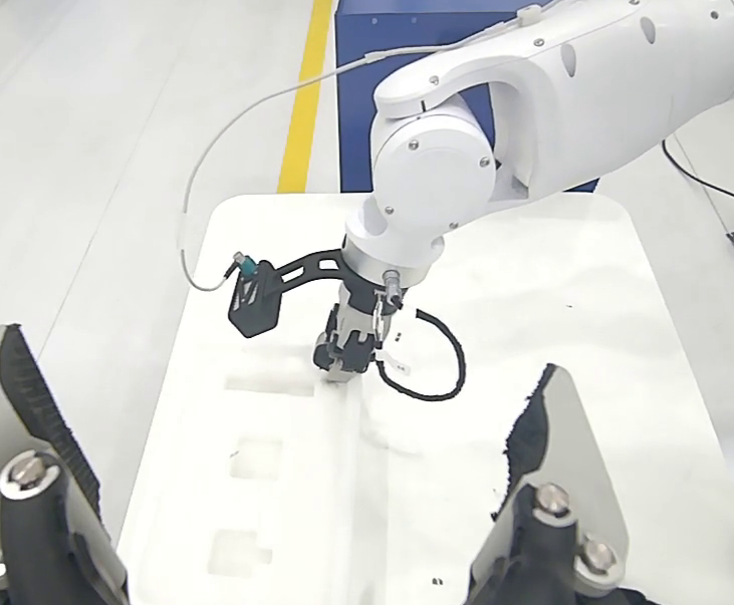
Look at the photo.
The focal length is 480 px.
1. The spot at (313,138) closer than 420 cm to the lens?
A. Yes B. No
A
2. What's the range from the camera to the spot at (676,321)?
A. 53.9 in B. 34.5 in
A
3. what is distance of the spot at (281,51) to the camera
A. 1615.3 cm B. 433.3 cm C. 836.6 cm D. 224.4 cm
D
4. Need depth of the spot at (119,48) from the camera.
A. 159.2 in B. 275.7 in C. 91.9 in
C
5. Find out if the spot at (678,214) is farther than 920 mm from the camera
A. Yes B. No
A
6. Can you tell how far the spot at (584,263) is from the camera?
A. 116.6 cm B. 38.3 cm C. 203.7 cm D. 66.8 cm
D
